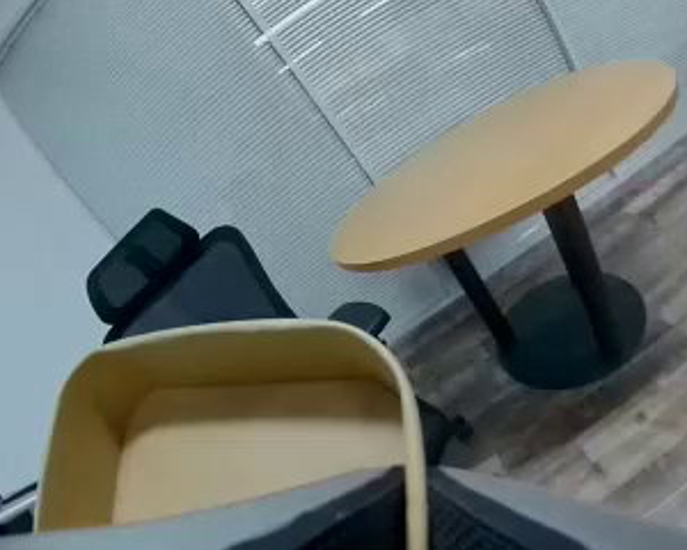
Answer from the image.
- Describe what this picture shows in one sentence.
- A tilted view of an indoor space shows a yellowish open container close to the camera, with a black office chair behind it and an oval wood-toned table on a dark base near a wall of blinds.
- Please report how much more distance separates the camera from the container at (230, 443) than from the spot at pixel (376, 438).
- Roughly 2.1 cm.
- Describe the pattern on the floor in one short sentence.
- The floor has a wood-plank pattern in mixed grey and brown tones.
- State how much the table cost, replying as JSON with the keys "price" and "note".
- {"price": null, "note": "The table's price can't be told from the photo."}
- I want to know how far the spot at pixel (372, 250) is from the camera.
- Roughly 80.2 cm.
